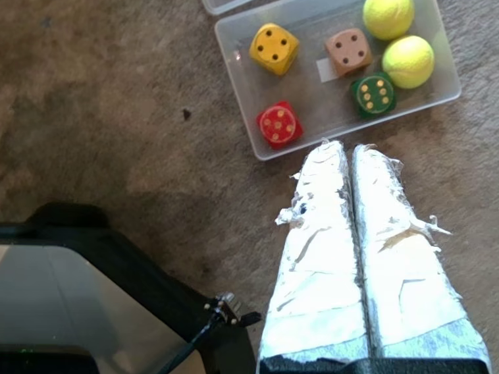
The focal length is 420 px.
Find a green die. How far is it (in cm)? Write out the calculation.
Pixel: (372, 90)
Edges: (355, 103), (393, 87)
Size in pixels = √((393 − 355)² + (103 − 87)²) = 41 px
True size ≈ 5.2 cm
Depth = focal length × true size / size in pixels = 420 × 5.2 / 41 = 53.3 cm
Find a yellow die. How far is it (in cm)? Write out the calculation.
Pixel: (273, 49)
Edges: (255, 37), (293, 59)
Size in pixels = √((293 − 255)² + (59 − 37)²) = 44 px
True size ≈ 5.7 cm
Depth = focal length × true size / size in pixels = 420 × 5.7 / 44 = 54.4 cm
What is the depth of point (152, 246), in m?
0.624
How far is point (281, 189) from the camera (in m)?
0.611
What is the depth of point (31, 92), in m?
0.606
